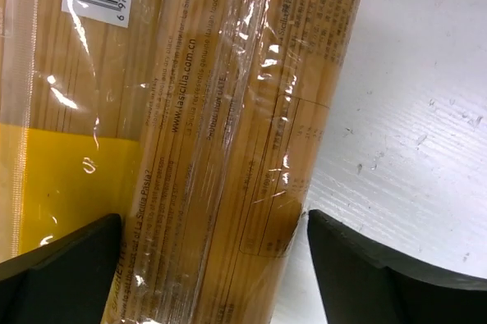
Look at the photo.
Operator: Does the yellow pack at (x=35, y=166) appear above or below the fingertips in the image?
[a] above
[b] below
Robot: a
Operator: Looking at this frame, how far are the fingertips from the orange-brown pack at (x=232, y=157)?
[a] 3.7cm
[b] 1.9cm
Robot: a
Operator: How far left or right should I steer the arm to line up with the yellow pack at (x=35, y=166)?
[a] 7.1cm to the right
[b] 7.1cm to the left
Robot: b
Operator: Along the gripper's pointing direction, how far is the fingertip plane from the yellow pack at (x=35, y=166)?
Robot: 0.5cm
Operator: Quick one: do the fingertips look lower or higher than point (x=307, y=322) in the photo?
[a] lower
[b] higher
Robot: b
